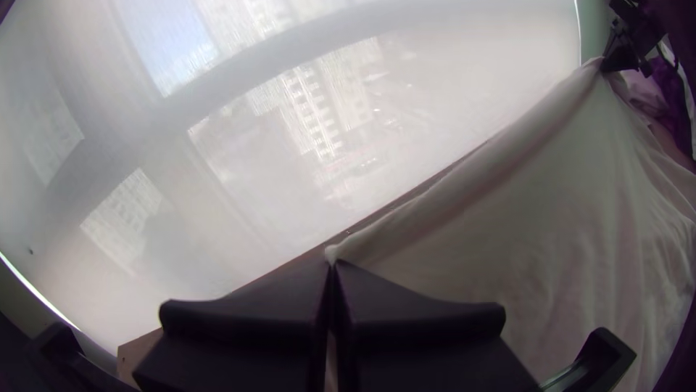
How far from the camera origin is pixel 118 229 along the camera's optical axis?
269mm

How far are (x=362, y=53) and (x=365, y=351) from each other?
0.32 meters

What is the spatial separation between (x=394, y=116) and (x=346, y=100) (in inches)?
2.80

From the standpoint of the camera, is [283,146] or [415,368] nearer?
[415,368]

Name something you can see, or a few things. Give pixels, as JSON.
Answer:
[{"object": "shirt", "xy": [565, 210]}]

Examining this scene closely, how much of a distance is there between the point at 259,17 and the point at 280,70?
0.242 ft

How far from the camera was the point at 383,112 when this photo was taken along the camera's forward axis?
312 mm

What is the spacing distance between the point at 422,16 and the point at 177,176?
1.320ft

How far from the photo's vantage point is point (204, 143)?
271 mm

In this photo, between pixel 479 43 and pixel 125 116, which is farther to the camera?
pixel 479 43

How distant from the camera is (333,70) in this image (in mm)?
278

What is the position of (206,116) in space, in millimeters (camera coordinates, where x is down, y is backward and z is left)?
(-101, -260, 147)

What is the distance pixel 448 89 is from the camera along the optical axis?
0.32 m

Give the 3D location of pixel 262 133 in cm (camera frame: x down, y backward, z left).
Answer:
(-8.1, -28.4, 8.1)

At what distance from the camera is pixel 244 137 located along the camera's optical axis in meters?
0.28

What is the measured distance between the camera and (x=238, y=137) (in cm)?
27.9

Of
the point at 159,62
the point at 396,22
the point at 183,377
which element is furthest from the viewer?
the point at 396,22

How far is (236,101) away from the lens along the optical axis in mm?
263
